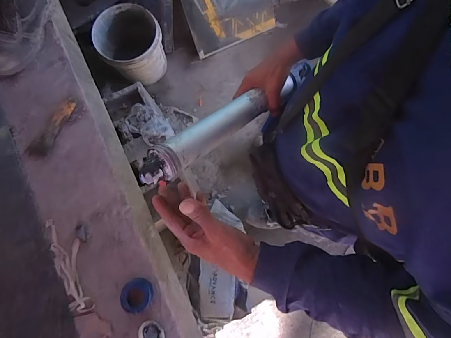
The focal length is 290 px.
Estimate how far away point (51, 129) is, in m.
0.71
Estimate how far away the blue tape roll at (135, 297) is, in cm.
61.8
